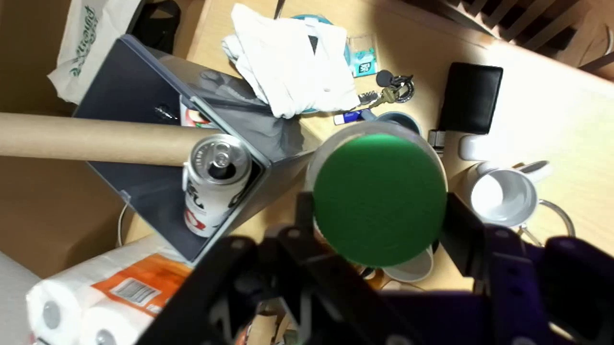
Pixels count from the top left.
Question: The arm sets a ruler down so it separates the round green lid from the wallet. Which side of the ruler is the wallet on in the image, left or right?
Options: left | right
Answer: right

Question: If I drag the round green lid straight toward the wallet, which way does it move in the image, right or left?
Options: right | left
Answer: right

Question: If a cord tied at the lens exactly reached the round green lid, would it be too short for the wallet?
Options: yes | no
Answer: yes

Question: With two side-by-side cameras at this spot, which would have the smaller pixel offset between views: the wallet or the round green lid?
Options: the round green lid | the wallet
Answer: the wallet

